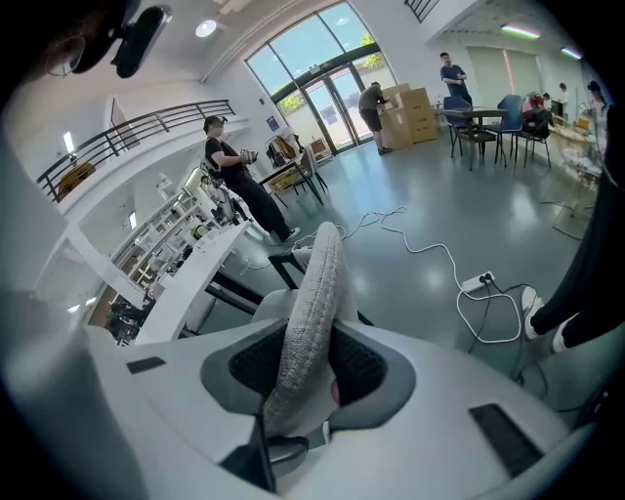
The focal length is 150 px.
1. Of the surface at (229, 238) and the surface at (240, 249), which is a longer way from the camera?
the surface at (240, 249)
2. Give me the range from the camera to the surface at (423, 229). (Unit: meters)
1.002 metres
3. Work out how far the surface at (407, 296) is from the camera's viewpoint. (Unit: meters)
0.746 metres
4. Answer this for the image: the surface at (406, 221) closer to the camera than the surface at (386, 147)? Answer yes or no.
yes
5. Please report the distance between the lens and the surface at (351, 128). (Unit: meters)
3.801 metres
6. If you stretched a string from the surface at (407, 296) straight to the surface at (240, 249), how long would it be, in meters?
2.670 metres
7. What is the Euclidean distance between the surface at (423, 229) and the surface at (351, 128), in meters?
4.554 metres
8. What's the as-the-crow-flies distance from the surface at (386, 147) to the surface at (229, 238), in meters?
3.459 metres
